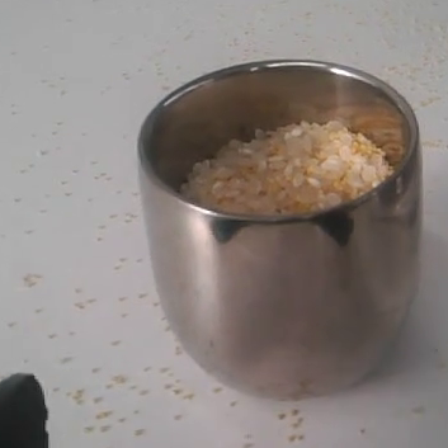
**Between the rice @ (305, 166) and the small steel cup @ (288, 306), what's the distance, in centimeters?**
Just about 4.7 cm.

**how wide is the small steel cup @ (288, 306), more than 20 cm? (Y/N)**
N

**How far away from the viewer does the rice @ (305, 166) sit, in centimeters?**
17.5 cm.

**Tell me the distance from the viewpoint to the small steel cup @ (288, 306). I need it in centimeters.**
Around 14.5 cm.

